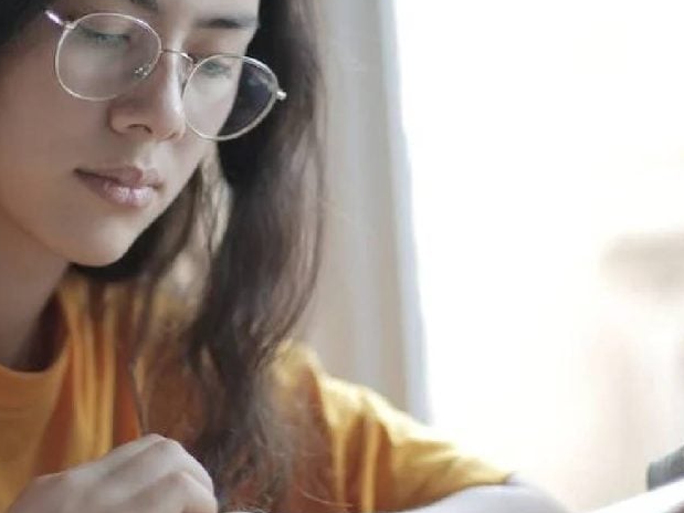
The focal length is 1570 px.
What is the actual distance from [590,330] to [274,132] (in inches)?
18.7

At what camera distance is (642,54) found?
165 centimetres

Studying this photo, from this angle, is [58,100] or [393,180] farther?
[393,180]

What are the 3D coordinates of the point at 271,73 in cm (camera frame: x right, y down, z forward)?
(-5, -14, 121)

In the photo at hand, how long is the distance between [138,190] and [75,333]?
199 millimetres

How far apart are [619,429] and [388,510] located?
0.45 meters

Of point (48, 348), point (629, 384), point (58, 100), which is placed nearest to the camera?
point (58, 100)

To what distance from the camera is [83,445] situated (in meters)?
1.19

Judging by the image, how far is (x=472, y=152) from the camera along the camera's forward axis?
1.68 meters

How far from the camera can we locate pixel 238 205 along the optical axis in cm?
136

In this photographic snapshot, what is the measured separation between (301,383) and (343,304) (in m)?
0.30

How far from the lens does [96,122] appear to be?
107cm

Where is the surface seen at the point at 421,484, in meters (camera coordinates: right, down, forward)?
(0.06, 0.18, 1.26)

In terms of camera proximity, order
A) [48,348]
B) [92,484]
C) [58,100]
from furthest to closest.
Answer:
1. [48,348]
2. [58,100]
3. [92,484]

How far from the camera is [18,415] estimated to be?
116 cm

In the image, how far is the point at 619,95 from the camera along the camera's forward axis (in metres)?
1.65

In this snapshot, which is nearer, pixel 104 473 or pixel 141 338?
pixel 104 473

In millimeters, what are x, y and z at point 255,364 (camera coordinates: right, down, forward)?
(-70, 88, 1282)

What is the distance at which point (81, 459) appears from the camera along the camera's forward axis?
1.19 meters

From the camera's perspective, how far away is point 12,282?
46.9 inches

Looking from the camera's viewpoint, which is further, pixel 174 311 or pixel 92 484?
pixel 174 311

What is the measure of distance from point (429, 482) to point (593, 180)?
515mm

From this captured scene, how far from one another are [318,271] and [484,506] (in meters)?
0.31
